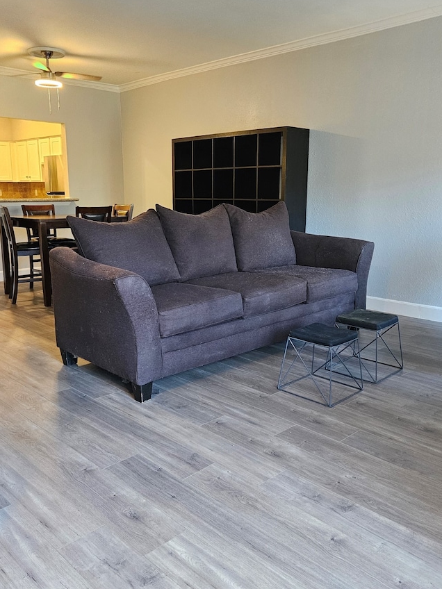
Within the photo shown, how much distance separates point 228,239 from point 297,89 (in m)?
2.21

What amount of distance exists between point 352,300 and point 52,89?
505cm

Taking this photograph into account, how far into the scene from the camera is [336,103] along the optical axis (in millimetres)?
4990

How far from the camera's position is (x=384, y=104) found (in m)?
4.65

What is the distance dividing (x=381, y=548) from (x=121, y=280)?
1.71m

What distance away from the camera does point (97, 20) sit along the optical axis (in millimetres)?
4486

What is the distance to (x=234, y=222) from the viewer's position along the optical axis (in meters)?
4.18

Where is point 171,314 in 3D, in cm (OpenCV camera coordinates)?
(-28, 12, 284)

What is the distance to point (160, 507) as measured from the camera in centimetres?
187

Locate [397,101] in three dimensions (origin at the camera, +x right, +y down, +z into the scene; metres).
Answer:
(1.60, -1.75, 4.56)

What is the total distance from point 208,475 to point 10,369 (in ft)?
6.07

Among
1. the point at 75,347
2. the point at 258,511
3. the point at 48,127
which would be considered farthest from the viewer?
the point at 48,127

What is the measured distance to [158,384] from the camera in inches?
122

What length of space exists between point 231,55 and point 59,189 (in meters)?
3.72

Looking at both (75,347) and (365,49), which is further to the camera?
(365,49)

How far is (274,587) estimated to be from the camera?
4.89 ft

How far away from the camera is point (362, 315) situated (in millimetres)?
3191

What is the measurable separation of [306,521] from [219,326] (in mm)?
1542

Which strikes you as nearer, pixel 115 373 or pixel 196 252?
pixel 115 373

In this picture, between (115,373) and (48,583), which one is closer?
(48,583)

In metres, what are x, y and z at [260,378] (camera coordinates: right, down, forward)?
(0.25, 0.53, 3.15)

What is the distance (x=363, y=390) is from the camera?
298 centimetres

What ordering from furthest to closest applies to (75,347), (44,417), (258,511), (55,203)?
1. (55,203)
2. (75,347)
3. (44,417)
4. (258,511)
